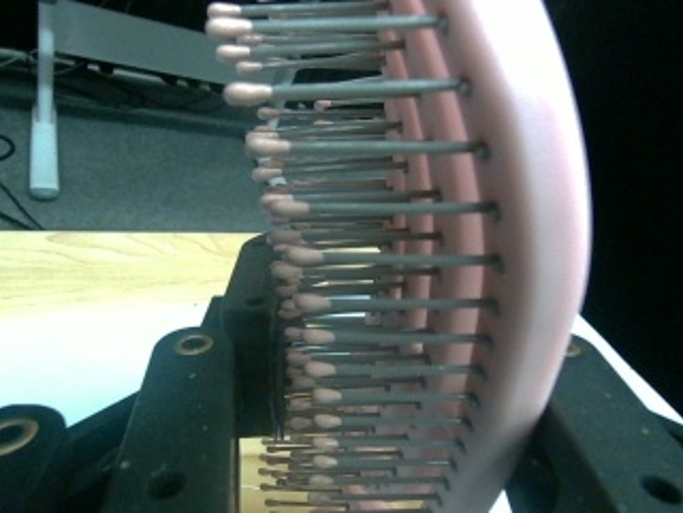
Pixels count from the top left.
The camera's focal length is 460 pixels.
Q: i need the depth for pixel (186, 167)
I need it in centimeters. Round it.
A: 154 cm.
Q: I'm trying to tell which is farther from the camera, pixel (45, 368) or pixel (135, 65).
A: Pixel (135, 65).
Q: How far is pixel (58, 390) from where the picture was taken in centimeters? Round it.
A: 22 cm.
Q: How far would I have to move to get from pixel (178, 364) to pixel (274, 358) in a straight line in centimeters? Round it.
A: 2 cm.
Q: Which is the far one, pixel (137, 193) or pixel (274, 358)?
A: Pixel (137, 193).
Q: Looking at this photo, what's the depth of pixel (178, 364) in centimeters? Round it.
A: 7 cm.
